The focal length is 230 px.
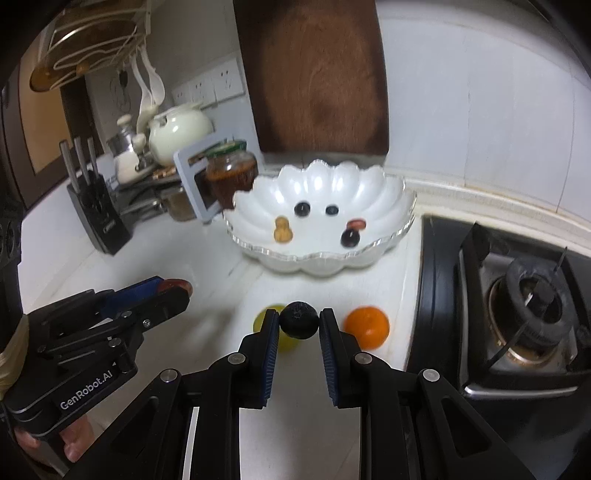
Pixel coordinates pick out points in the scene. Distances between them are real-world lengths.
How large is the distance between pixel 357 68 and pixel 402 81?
81 millimetres

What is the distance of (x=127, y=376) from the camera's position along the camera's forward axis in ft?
0.213

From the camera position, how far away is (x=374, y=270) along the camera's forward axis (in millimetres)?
284

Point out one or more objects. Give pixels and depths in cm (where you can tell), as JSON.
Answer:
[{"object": "knife block", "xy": [98, 212]}, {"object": "green apple", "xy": [286, 341]}, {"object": "orange", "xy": [368, 326], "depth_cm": 19.1}, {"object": "gas hob", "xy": [524, 300]}, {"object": "small black round fruit", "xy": [298, 319], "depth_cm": 11.8}, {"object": "white scalloped bowl", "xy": [324, 258], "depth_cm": 21.6}]

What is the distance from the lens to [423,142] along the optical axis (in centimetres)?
32.5

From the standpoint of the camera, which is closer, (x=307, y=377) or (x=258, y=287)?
(x=307, y=377)

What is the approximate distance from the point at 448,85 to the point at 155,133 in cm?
56.6

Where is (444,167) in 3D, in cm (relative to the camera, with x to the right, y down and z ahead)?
(26.7, -15.9, 33.5)

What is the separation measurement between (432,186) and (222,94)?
0.494 m

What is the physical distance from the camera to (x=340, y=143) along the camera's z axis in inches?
14.65

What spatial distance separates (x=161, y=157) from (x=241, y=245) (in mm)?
339

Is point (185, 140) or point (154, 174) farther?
point (154, 174)

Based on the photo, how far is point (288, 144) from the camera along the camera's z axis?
418 mm

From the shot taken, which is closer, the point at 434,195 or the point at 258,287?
the point at 258,287

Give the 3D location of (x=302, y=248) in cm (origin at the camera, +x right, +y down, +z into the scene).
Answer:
(0.6, -0.7, 33.0)

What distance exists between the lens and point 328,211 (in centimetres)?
37.9

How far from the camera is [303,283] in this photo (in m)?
0.289

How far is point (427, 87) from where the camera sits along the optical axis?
10.03 inches
